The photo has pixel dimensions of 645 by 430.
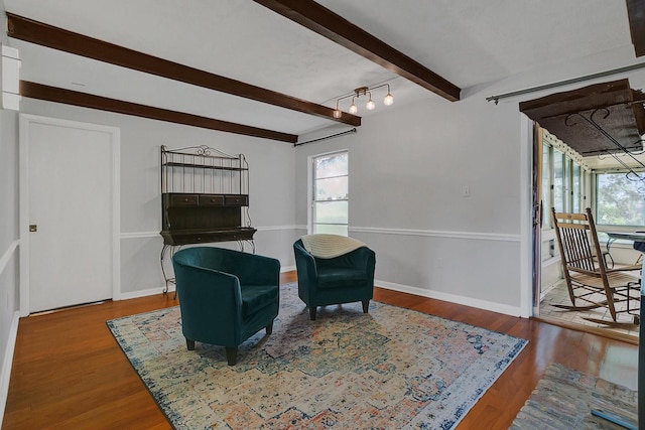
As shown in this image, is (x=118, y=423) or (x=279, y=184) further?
(x=279, y=184)

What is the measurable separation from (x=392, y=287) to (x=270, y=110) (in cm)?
296

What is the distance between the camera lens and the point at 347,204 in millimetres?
5074

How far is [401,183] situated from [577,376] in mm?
2664

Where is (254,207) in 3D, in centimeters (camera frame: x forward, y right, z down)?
(533, -116, -12)

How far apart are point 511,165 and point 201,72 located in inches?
129

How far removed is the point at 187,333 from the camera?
2.46 m

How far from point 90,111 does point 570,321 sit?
572 centimetres

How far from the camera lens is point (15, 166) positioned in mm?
3152

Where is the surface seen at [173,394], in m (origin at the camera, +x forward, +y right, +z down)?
(1.94, -0.92, 1.11)

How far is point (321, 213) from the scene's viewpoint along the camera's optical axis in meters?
5.57

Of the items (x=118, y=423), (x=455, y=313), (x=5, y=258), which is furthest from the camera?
(x=455, y=313)

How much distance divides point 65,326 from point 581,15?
5.05 m

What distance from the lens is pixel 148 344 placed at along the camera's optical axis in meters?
2.62

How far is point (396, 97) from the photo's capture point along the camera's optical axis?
3818 millimetres

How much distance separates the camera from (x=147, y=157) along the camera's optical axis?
4.17 m

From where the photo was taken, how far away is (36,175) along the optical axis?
3.43 metres

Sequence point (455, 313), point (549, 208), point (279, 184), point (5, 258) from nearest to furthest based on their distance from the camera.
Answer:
1. point (5, 258)
2. point (455, 313)
3. point (549, 208)
4. point (279, 184)

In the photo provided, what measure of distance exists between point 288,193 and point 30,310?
380 cm

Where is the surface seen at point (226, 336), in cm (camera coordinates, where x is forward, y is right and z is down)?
(228, -70, 89)

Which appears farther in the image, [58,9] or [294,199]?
[294,199]

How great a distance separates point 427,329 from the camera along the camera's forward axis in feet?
9.46

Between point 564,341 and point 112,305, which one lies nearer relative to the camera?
point 564,341
